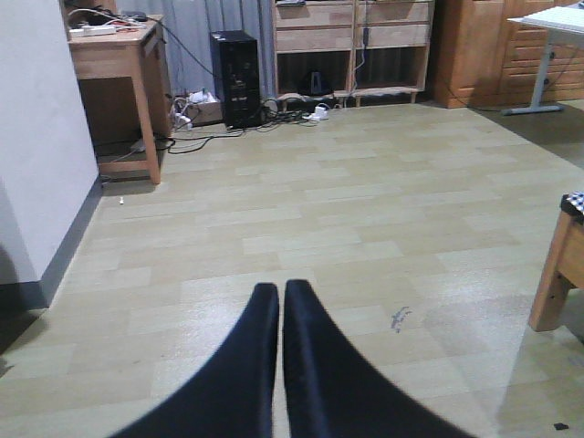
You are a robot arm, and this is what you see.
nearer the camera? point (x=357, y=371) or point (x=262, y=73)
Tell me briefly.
Point (x=357, y=371) is closer to the camera.
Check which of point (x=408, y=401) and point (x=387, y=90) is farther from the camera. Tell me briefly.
Probably point (x=387, y=90).
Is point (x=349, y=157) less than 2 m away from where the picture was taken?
nope
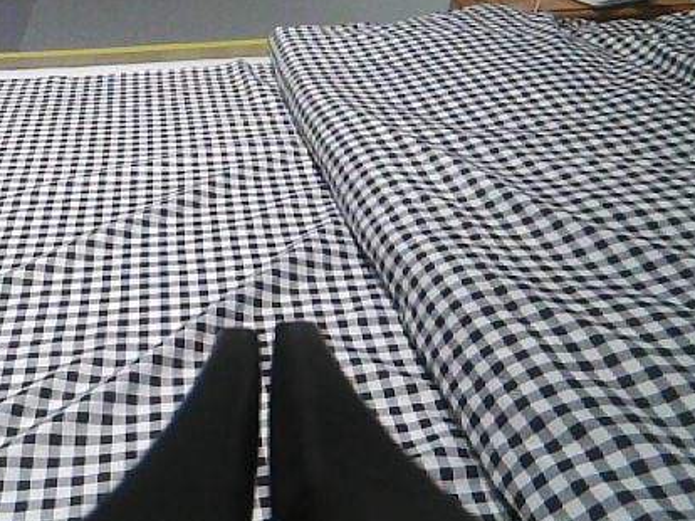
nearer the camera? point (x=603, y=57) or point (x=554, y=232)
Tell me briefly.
Point (x=554, y=232) is closer to the camera.
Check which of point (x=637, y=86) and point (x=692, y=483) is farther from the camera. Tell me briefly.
Probably point (x=637, y=86).
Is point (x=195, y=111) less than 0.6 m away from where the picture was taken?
nope
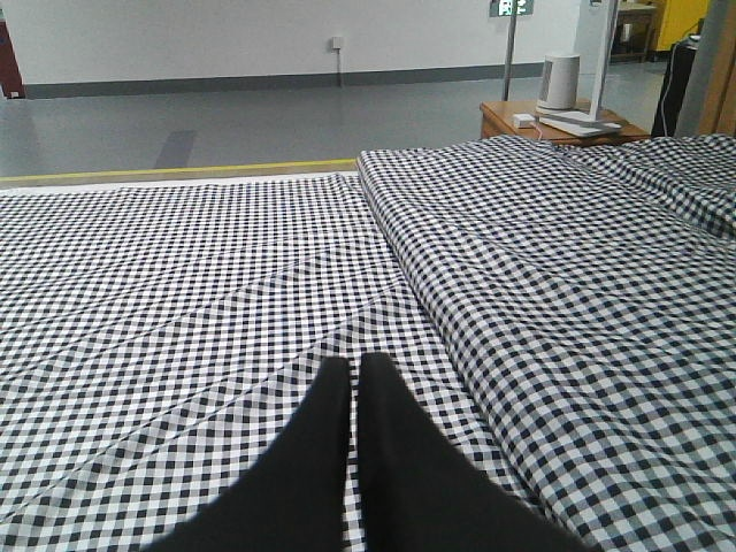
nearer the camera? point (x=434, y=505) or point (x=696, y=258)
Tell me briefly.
Point (x=434, y=505) is closer to the camera.
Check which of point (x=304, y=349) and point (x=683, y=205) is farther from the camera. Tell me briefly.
Probably point (x=683, y=205).
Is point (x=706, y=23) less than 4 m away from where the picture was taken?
yep
